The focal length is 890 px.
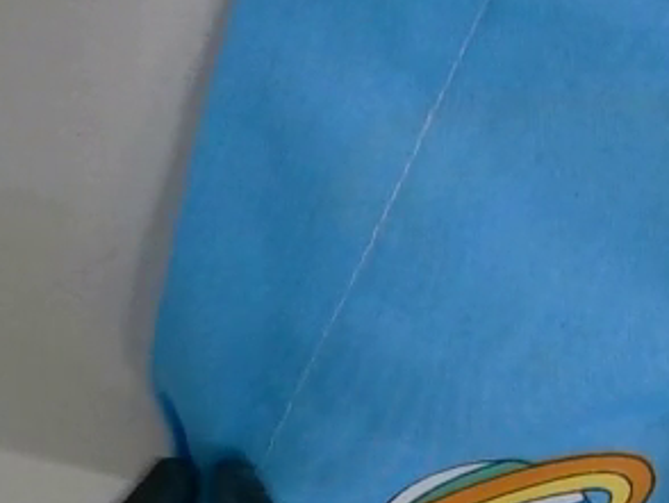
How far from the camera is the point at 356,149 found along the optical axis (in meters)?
0.127

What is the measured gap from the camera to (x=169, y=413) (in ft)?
0.459

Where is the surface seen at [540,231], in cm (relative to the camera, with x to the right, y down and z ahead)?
(2.9, -0.2, 13.2)

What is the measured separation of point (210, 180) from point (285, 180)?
0.42 inches

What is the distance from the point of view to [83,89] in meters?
0.125

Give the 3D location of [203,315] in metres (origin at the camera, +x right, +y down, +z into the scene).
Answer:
(-0.020, 0.010, 0.134)

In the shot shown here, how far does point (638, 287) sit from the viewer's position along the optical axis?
0.443 feet

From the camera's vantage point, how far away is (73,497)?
0.475 ft

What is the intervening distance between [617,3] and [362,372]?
0.200ft

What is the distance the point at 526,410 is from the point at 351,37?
0.205 ft

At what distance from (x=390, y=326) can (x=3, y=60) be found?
67 millimetres

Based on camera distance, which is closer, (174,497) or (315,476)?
(174,497)

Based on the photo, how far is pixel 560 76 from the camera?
127mm

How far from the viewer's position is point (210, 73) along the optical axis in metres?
0.124

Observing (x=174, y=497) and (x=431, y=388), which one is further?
(x=431, y=388)

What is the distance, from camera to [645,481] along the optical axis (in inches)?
5.76

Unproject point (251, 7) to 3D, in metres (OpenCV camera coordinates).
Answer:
(-0.011, -0.031, 0.121)

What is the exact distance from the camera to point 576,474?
146 mm

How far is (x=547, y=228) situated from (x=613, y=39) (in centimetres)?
2.6
